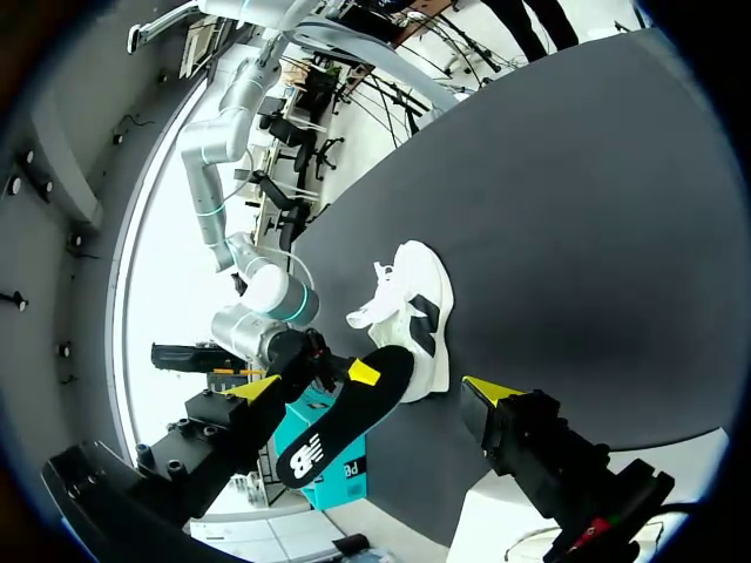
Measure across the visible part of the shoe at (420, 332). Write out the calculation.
Physical size ≈ 24.1 cm
Endpoints: (374, 262), (449, 374)
Apparent size = √((449 − 374)² + (374 − 262)²) = 135 px
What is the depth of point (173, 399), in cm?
215.3
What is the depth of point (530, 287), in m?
0.305
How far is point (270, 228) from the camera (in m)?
2.790
